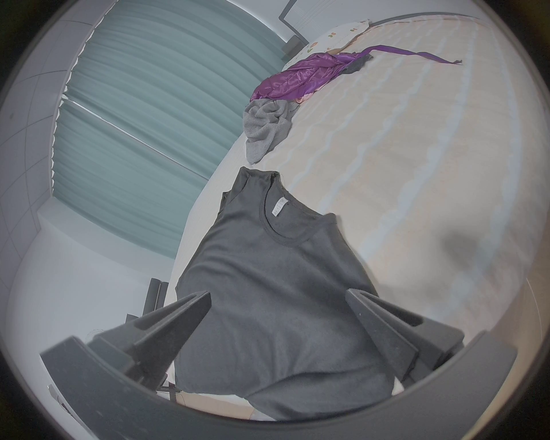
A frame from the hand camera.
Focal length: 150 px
- Where along the depth axis is the spot at pixel (233, 204), counting from the camera, in millimeters? A rough figure will do.
- Approximately 387 mm.
- I need to know which of the spot at pixel (269, 288) and the spot at pixel (257, 108) is farther from the camera.
- The spot at pixel (257, 108).
- Let me check the distance from the spot at pixel (405, 256) to the spot at pixel (233, 204). (Unit: millimeters) A rough figure will do.
- Approximately 371 mm.
- Check: the spot at pixel (405, 256) nearer than 62 mm to camera? Return a boolean.
- False
